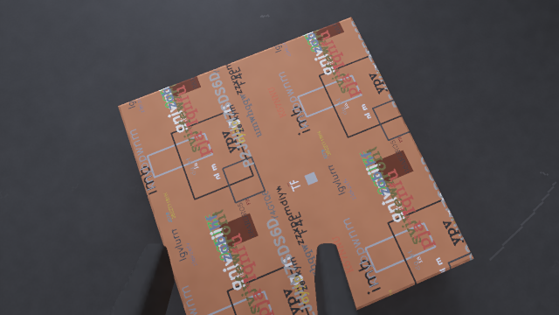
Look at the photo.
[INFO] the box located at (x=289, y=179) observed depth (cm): 11.6
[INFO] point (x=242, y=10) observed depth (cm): 15.7
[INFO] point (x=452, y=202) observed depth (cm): 13.8
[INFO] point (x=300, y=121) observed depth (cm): 12.0
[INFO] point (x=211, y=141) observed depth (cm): 11.9
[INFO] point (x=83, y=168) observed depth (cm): 14.3
